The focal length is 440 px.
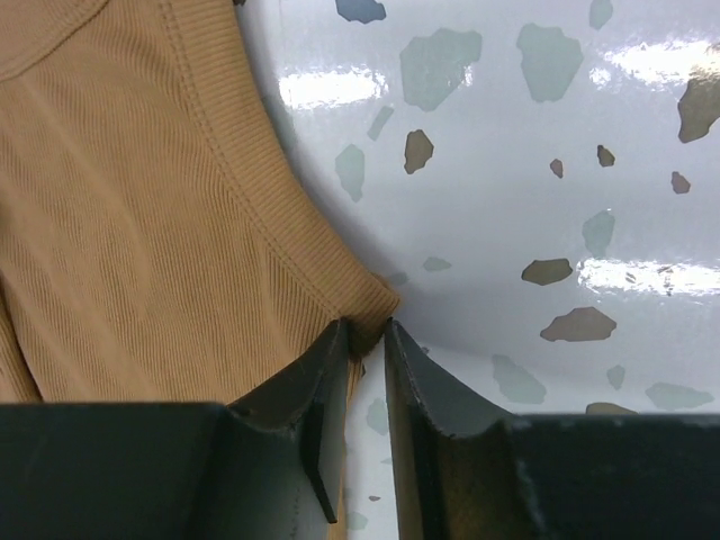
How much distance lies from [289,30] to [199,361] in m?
0.128

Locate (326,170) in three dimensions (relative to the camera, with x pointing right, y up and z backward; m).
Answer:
(-0.013, 0.034, -0.140)

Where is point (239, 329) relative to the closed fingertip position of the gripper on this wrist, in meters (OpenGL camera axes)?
(-0.048, -0.002, -0.018)

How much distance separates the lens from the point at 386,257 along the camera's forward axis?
145 mm

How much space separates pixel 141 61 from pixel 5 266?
4.97 inches

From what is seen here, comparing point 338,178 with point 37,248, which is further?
point 37,248

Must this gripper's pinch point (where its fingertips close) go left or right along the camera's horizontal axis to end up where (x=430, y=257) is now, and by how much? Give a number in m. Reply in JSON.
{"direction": "right", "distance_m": 0.021}

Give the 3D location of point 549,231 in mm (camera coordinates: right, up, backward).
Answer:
(52, 13, -127)

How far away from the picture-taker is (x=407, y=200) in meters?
0.136

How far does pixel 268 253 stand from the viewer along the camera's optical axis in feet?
0.485

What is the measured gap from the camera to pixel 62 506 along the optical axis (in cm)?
2.9

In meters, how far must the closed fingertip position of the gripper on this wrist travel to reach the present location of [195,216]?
0.071

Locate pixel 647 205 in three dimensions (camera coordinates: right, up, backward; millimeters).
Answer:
(74, 19, -117)

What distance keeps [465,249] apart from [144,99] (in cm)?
11.5

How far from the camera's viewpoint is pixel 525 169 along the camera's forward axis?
12.2cm

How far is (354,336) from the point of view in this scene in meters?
0.152

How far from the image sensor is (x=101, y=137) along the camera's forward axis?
0.507 ft

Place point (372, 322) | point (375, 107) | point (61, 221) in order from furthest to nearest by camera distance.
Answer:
point (61, 221) → point (372, 322) → point (375, 107)

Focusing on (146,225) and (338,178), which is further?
(146,225)

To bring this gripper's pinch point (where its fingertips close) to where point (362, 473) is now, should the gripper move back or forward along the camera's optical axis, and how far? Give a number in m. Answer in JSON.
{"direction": "forward", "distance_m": 0.037}

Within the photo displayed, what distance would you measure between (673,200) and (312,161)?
10.2 centimetres

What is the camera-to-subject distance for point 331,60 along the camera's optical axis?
0.126m

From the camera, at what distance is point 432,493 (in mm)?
62

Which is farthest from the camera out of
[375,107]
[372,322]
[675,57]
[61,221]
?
[61,221]

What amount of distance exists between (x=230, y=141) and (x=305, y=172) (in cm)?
2.5

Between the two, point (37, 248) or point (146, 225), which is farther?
point (37, 248)

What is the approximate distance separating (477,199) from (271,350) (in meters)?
0.093
